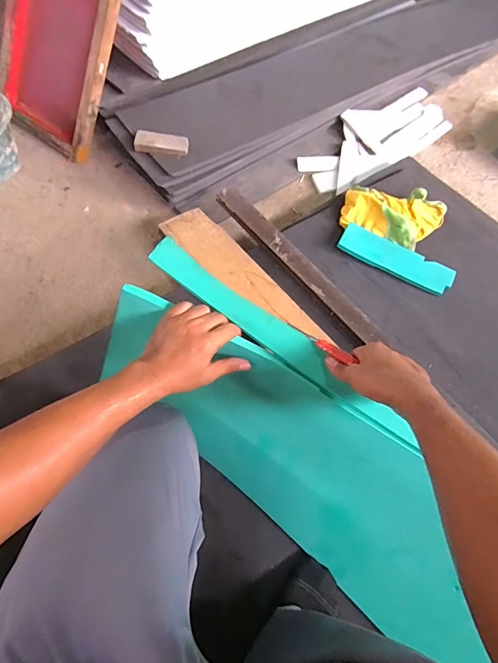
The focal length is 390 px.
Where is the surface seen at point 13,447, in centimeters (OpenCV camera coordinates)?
(-22.2, 11.0, 37.1)

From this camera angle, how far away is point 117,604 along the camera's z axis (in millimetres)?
421

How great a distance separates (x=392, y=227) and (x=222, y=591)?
845 millimetres

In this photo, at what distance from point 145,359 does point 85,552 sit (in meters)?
0.235

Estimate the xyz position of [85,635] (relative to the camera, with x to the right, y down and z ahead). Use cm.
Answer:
(-17.1, 31.7, 40.9)

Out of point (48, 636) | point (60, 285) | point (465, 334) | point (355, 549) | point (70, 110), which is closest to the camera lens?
point (48, 636)

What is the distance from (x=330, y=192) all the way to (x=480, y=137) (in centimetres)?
56.1

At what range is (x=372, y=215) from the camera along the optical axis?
96.3 centimetres

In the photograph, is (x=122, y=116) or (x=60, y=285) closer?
(x=60, y=285)

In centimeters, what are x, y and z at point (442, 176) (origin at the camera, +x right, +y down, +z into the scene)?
(57.5, -46.1, 116.5)

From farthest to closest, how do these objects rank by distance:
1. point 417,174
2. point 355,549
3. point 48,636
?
point 417,174 → point 355,549 → point 48,636

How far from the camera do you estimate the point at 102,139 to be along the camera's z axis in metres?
1.094

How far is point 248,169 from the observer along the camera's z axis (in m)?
1.118

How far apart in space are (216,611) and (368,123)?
129.5 centimetres

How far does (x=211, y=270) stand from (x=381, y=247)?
0.417 meters

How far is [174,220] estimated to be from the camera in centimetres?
95.6

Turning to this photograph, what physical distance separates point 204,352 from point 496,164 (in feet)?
3.990

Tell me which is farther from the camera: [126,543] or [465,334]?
[465,334]

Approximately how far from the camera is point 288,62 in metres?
1.163

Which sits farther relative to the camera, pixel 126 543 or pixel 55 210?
pixel 55 210

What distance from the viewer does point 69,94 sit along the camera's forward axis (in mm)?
1163

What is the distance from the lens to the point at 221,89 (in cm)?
114.4

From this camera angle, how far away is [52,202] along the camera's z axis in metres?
1.055
